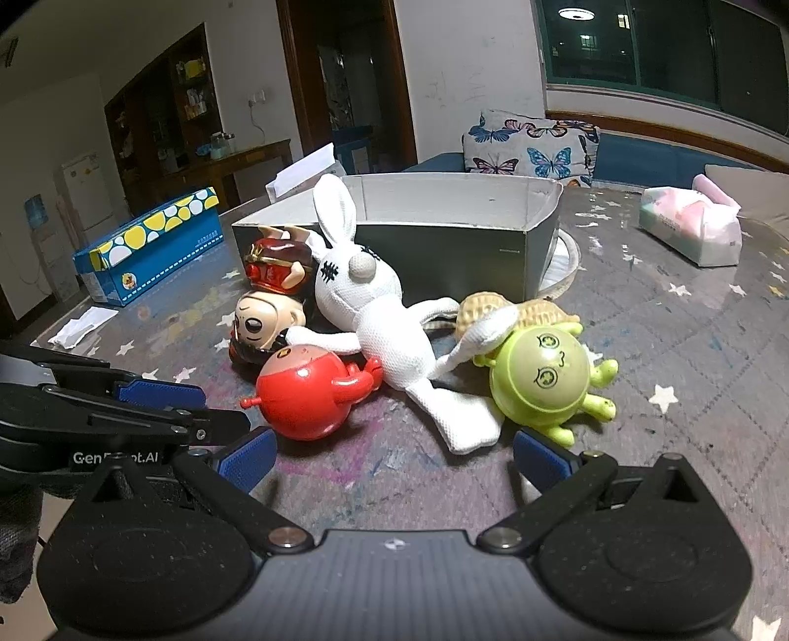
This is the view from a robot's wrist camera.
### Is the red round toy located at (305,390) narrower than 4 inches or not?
Yes

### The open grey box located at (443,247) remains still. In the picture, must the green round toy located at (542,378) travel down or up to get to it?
up

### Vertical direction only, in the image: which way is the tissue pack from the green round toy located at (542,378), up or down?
up

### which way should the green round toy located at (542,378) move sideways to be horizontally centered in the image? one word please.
left

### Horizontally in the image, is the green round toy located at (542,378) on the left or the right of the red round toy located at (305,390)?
right

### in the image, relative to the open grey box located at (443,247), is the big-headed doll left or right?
left

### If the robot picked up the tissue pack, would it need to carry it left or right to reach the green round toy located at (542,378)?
left

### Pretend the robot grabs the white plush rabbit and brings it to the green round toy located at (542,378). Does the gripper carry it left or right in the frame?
right

